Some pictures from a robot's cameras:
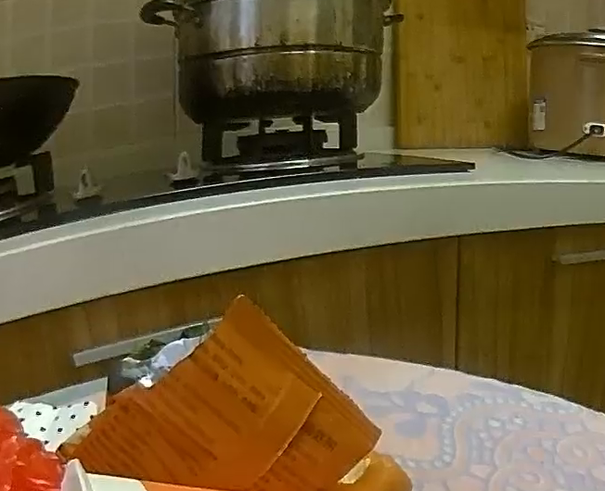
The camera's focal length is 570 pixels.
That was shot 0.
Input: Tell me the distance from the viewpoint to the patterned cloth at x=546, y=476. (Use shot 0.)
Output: 249 millimeters
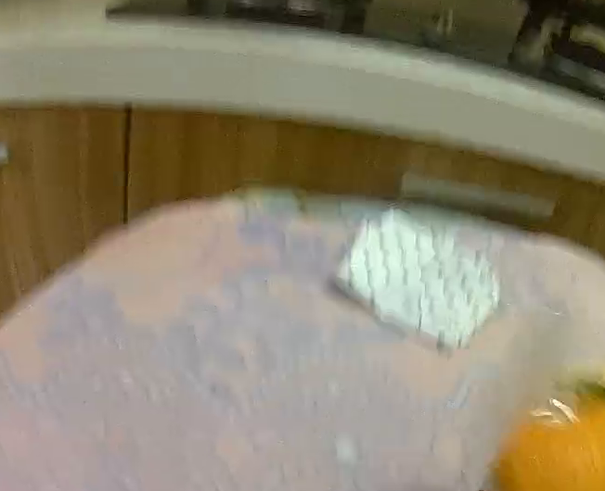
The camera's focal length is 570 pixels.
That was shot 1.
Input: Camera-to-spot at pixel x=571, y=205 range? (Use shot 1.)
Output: 487 millimeters
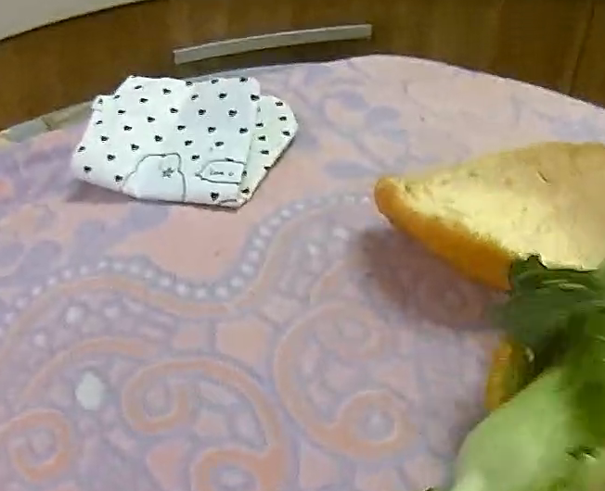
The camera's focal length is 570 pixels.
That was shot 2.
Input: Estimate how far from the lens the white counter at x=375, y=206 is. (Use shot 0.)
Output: 493 millimeters
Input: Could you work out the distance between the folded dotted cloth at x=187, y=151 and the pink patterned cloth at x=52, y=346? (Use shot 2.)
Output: 98 millimeters
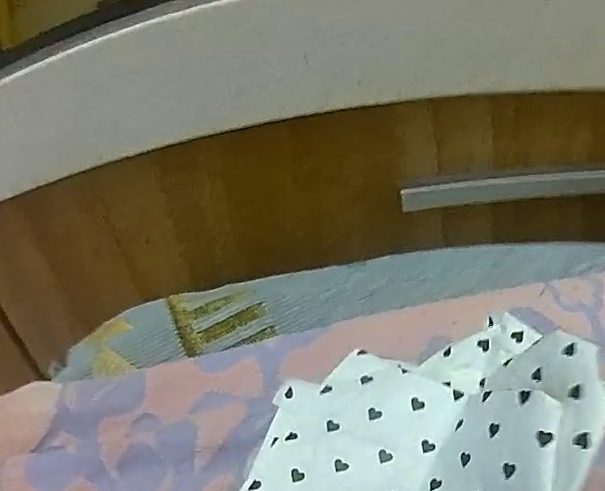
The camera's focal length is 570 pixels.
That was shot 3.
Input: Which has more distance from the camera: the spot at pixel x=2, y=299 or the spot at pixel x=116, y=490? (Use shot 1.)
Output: The spot at pixel x=2, y=299
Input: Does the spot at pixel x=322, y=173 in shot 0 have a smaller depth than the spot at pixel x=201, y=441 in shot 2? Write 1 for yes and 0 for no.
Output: 0
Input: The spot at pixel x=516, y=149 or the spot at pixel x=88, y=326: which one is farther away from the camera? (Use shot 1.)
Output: The spot at pixel x=516, y=149
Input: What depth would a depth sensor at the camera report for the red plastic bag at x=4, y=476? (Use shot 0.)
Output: 185 millimeters
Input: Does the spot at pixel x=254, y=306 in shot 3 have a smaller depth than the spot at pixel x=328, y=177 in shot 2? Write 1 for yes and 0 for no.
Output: 1
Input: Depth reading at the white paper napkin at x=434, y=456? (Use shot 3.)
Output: 116 millimeters
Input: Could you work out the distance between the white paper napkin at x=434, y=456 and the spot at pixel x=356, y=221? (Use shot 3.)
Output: 149 millimeters
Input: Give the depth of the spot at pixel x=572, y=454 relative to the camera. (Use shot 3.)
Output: 95 millimeters
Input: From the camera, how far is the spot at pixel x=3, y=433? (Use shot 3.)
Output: 175 millimeters
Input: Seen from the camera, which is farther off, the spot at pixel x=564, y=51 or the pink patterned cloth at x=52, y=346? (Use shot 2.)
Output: The spot at pixel x=564, y=51
